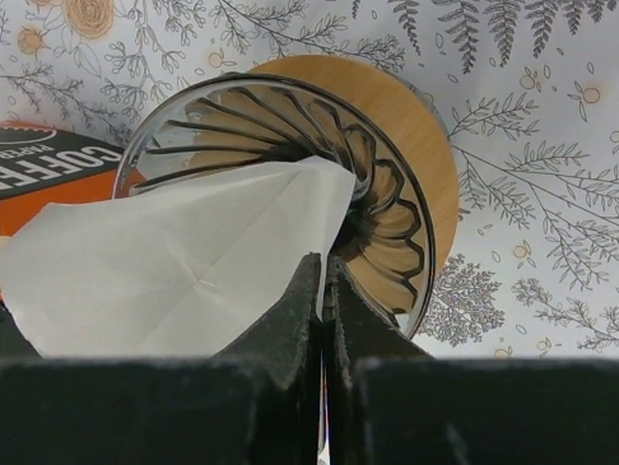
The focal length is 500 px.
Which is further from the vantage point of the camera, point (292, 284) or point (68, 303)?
point (68, 303)

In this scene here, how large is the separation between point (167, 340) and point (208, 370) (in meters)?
0.134

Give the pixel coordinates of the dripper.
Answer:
(399, 218)

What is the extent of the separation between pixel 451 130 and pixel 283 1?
0.125 m

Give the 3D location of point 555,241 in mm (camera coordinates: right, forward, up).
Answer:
(145, 288, -5)

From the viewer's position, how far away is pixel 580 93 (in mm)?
259

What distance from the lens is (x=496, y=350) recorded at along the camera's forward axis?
0.321m

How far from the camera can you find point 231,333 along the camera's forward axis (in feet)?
0.538

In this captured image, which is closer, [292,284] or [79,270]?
[292,284]

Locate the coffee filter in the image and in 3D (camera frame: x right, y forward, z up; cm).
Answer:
[178, 246], at (-4.1, 15.9, -0.4)

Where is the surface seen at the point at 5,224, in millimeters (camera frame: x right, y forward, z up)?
(-141, 237, 4)

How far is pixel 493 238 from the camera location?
11.74 inches

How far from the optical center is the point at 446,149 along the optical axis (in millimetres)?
189

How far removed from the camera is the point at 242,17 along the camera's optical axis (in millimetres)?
299

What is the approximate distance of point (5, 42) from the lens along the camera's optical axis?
13.95 inches

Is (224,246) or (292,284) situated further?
(224,246)

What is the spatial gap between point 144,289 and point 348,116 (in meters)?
0.083

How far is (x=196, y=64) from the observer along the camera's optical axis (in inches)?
12.51

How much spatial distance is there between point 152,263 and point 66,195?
0.144 m
